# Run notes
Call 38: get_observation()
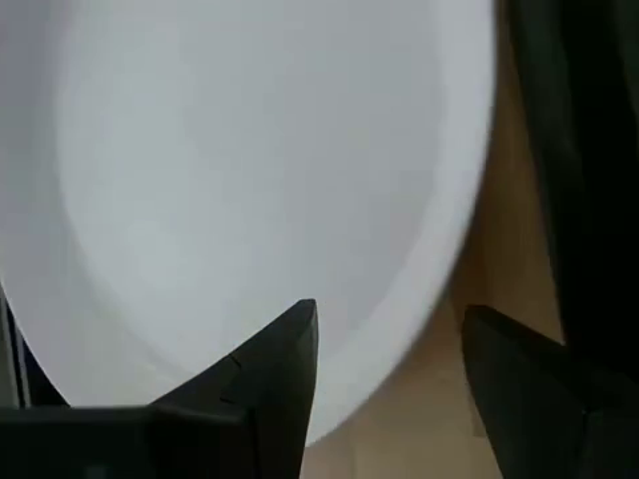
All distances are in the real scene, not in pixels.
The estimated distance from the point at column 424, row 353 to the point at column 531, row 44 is 10.2cm.
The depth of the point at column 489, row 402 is 8.6cm.
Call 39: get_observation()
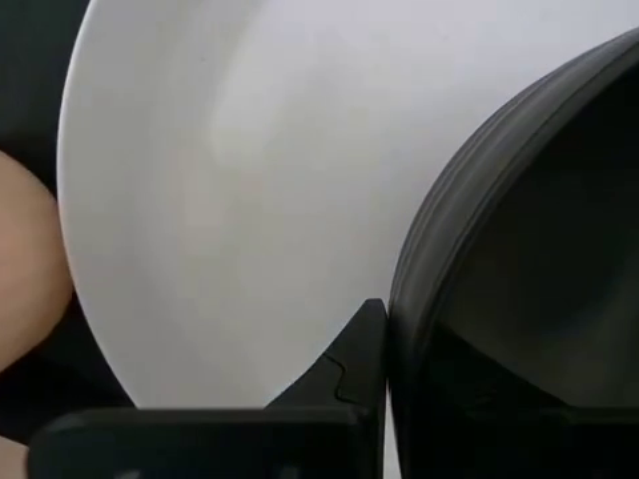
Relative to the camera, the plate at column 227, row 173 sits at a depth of 17.2cm.
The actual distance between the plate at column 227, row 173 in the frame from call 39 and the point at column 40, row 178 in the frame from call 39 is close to 7.5cm.
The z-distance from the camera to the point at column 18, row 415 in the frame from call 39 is 19.0cm.
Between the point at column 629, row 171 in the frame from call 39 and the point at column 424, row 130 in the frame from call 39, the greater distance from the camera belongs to the point at column 424, row 130 in the frame from call 39.
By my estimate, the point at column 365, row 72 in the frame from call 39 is 16.6cm from the camera.
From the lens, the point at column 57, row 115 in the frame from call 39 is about 17.4cm away.
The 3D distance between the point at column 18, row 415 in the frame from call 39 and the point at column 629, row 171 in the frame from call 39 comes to 24.5cm.
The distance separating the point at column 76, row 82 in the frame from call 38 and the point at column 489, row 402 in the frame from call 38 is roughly 24.7cm.
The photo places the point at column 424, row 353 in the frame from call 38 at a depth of 14.5cm.
